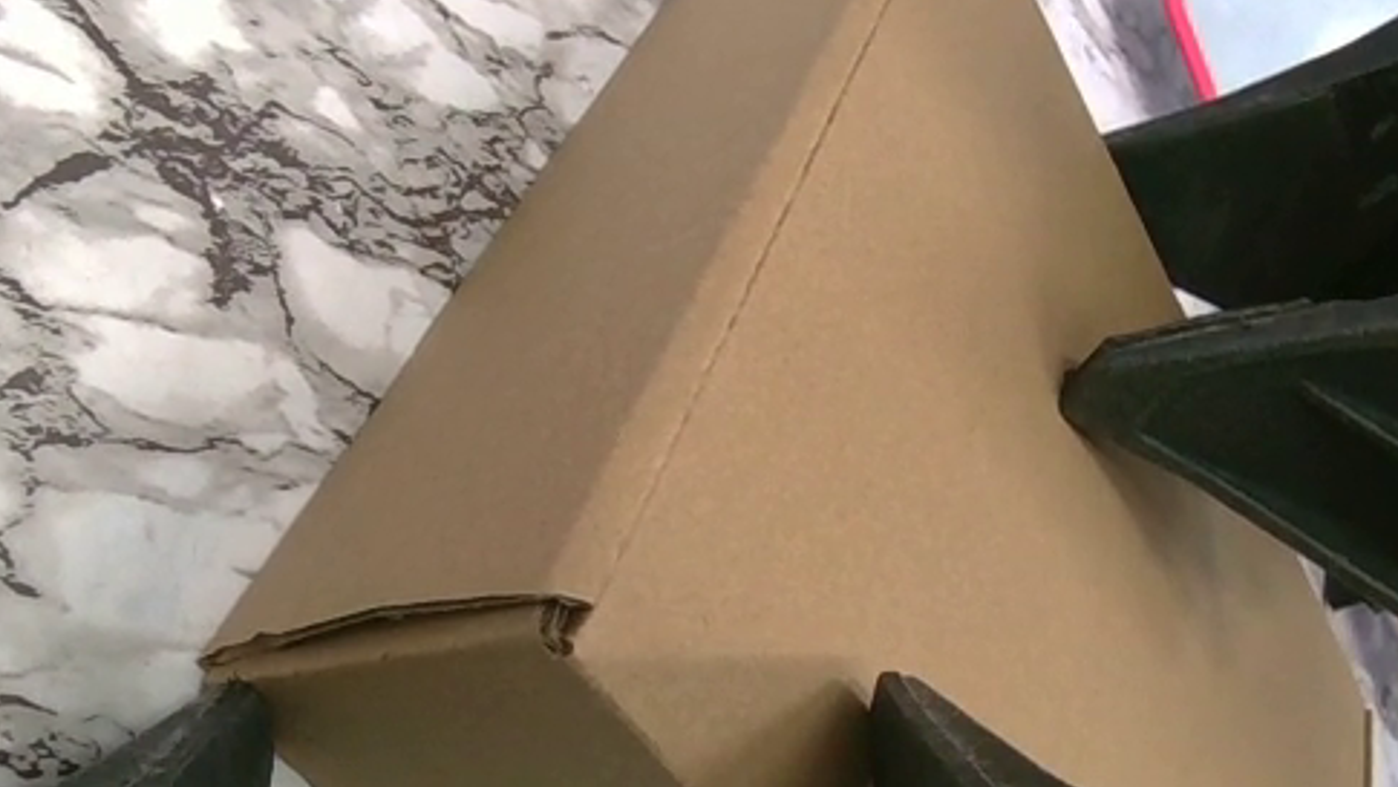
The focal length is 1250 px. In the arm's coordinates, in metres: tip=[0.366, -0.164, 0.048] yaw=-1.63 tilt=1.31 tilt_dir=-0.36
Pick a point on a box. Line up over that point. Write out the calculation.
Box: at (713, 488)
Where the gripper would land: (567, 705)
Error right in the image ≈ -0.007 m (measured in the arm's xy plane; from this camera angle, the point appears right of the landing spot)
Error up in the image ≈ 0.019 m
Image right, in the arm's axes = (cos(yaw), sin(yaw)) = (cos(-1.63), sin(-1.63)) = (-0.059, -0.998)
Image up, in the arm's axes = (-sin(yaw), cos(yaw)) = (0.998, -0.059)
Move = error right × image right + error up × image up = -0.007 × (-0.059, -0.998) + 0.019 × (0.998, -0.059) = (0.019, 0.006) m
Goal = tip + move = (0.366, -0.164) + (0.019, 0.006) = (0.385, -0.158) m
Distance to move = √(0.019² + 0.006²) = 0.01992 m
Lined up to begin with (within 0.02 m)? 0.01992 < 0.02, so yes
